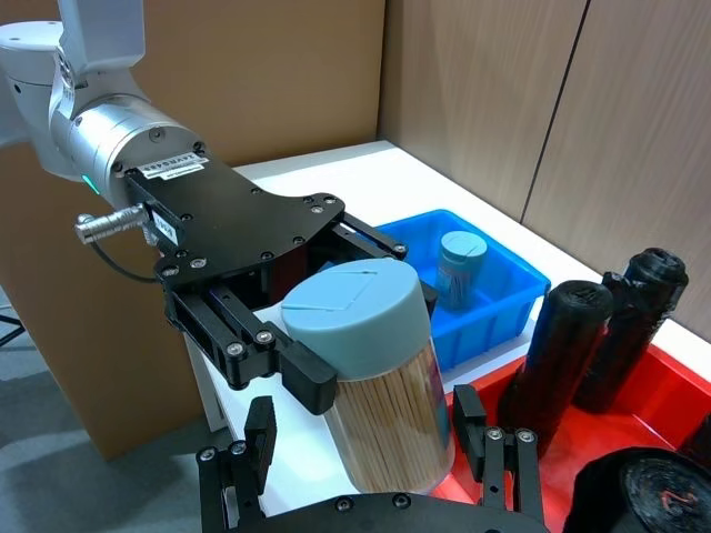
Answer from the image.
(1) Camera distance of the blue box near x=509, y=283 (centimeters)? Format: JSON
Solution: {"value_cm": 48.1}
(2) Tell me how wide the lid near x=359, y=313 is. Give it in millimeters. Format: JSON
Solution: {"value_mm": 43}
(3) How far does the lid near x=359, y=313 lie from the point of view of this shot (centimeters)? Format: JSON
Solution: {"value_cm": 13.3}
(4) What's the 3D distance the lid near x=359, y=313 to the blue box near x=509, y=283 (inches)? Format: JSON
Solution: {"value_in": 15.2}
